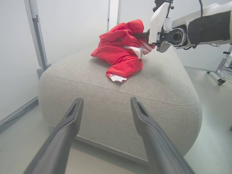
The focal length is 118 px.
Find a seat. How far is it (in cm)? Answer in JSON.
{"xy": [159, 82], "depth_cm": 34.6}
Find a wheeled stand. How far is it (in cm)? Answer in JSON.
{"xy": [220, 70], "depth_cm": 121.1}
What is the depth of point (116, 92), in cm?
33.3
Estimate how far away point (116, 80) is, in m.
0.350
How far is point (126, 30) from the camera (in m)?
0.336
